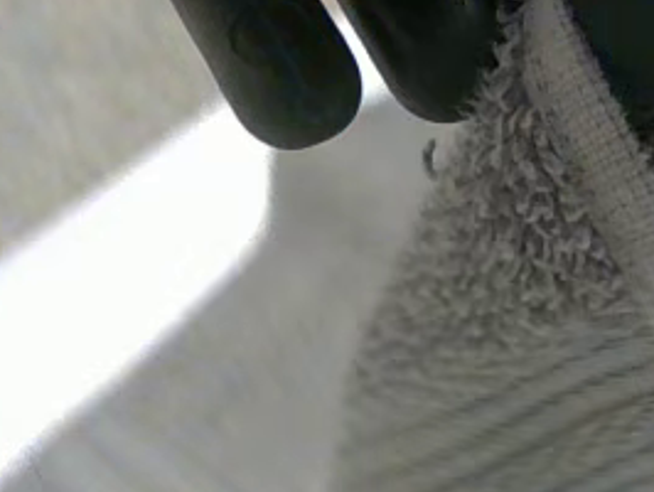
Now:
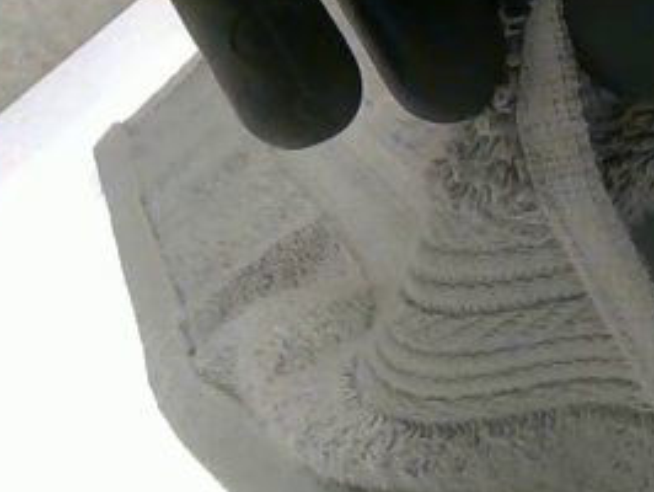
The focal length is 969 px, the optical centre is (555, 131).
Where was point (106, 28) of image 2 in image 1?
[144, 157]
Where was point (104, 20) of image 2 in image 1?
[142, 150]
